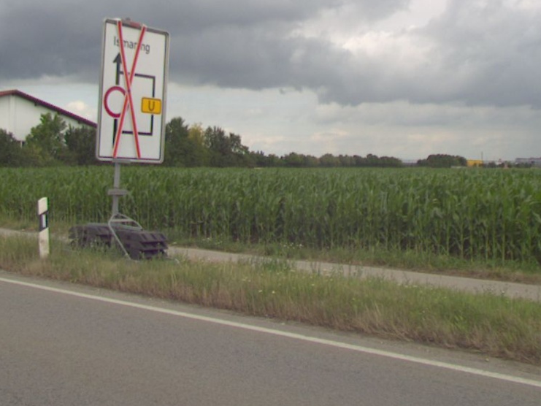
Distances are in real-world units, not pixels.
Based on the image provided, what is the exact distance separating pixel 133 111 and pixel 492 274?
6.30 meters

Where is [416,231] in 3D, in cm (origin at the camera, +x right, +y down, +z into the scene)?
(282, 53, 1436)

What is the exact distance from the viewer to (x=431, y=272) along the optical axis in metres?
12.6

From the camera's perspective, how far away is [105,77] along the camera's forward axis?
1040cm

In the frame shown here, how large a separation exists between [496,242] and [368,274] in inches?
98.0

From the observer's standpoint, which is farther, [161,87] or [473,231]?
[473,231]

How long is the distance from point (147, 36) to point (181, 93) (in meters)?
1.04

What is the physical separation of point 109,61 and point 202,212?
25.6ft

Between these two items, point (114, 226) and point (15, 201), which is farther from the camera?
point (15, 201)

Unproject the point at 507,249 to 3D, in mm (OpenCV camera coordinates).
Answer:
(4249, 799, 13340)

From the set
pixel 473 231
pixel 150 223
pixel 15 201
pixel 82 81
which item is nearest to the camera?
pixel 82 81

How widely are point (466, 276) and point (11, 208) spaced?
52.0 ft

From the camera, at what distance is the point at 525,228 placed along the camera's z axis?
13.0 m

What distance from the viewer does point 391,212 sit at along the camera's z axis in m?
15.4

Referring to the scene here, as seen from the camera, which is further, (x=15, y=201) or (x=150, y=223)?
(x=15, y=201)

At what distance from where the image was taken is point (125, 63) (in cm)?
1067

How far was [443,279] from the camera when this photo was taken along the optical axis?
1229 centimetres

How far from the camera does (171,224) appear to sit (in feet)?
60.3

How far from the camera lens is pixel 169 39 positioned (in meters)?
10.7

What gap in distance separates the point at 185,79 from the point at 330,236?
661 centimetres

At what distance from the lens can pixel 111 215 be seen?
20.2m

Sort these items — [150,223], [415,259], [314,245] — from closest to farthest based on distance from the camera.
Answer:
1. [415,259]
2. [314,245]
3. [150,223]

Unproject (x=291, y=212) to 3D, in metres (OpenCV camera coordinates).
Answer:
(0.53, 0.23, 18.87)
